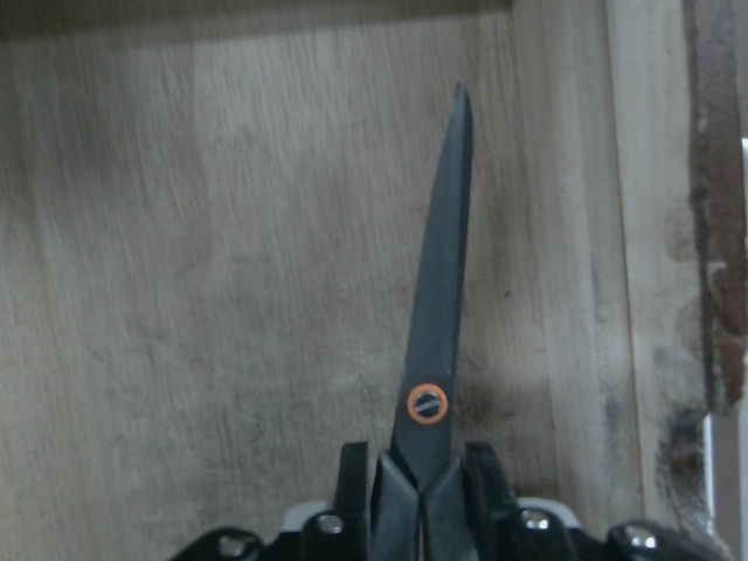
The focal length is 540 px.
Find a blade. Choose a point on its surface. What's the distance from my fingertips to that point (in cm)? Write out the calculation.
Where the fingertips would meet: pixel (416, 476), depth ~ 16.0 cm
Blade: pixel (422, 433), depth ~ 13.8 cm
Ahead = object depth - fingertip depth = 13.8 - 16.0 = -2.2 cm
Right of the fingertips ~ 0.0 cm
Down from the fingertips ~ -1.9 cm
Total distance = sqrt(ahead**2 + right**2 + down**2) = sqrt((-2.2)**2 + 0.0**2 + (-1.9)**2) = 2.9 cm
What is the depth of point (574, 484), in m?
0.177
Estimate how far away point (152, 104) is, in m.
0.161
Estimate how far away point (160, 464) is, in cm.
17.4
